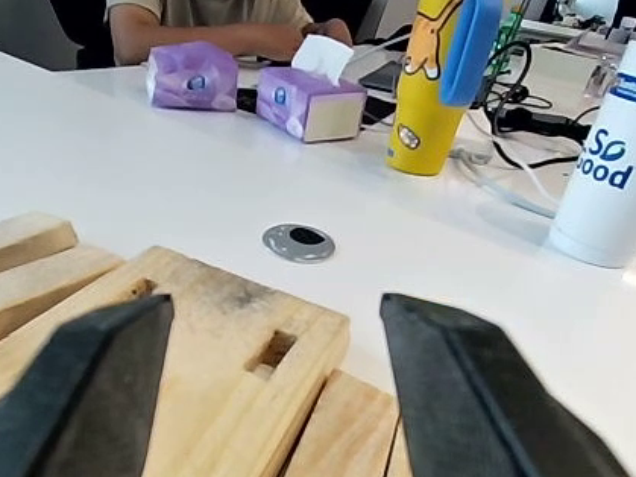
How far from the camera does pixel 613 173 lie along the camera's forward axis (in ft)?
1.287

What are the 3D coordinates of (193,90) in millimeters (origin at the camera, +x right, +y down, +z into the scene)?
(-171, -200, 640)

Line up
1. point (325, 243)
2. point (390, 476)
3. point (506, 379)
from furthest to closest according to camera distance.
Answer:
point (325, 243), point (390, 476), point (506, 379)

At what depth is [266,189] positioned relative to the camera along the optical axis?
0.454 meters

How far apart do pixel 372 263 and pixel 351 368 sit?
4.88 inches

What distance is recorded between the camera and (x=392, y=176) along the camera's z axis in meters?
0.540

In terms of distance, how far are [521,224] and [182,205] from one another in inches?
12.66

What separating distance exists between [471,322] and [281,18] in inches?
50.51

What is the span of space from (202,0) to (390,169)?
0.756 meters

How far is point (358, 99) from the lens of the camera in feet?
2.037

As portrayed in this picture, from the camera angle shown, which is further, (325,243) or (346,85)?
(346,85)

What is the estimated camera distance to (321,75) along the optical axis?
0.617 meters

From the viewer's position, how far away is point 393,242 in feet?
1.308

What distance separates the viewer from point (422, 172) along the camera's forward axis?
555mm

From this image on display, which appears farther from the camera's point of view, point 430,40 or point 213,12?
point 213,12

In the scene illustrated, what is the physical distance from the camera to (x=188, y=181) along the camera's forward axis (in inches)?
17.28

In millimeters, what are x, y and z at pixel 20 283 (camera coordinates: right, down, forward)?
(-161, 23, 232)

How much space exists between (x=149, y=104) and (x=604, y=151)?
0.534 meters

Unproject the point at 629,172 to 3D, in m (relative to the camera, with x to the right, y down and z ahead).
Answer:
(0.231, -0.047, 0.385)

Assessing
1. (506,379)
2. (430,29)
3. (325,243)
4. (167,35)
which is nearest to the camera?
(506,379)

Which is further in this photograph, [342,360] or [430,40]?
[430,40]

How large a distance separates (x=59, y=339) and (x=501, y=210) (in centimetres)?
49.1

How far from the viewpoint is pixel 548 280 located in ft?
1.252
